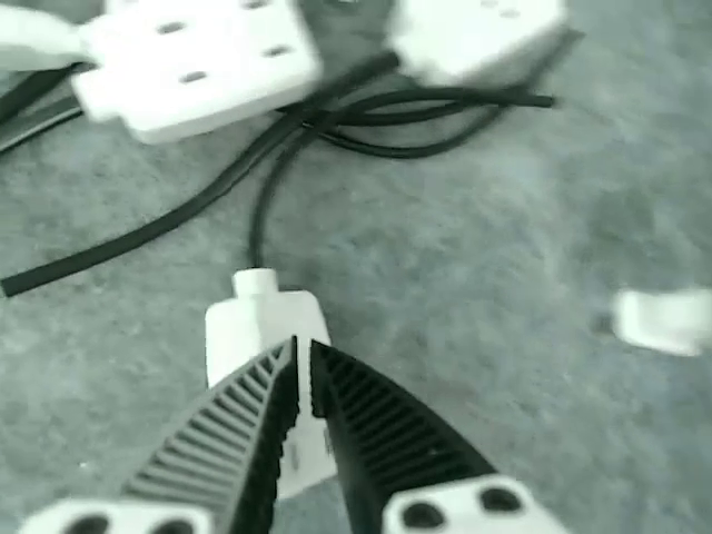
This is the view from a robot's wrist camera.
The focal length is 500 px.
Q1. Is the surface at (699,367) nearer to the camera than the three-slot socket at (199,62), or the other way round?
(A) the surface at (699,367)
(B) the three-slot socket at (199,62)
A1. B

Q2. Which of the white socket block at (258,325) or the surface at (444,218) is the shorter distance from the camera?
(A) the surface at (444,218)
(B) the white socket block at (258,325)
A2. B

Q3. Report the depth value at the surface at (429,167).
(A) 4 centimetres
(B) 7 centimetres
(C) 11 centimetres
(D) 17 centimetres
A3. D

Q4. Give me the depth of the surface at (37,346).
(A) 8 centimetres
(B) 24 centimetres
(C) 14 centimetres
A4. C

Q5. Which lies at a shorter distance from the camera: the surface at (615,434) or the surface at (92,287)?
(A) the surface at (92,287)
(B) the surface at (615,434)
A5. A

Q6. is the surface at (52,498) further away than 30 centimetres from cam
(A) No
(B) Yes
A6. A

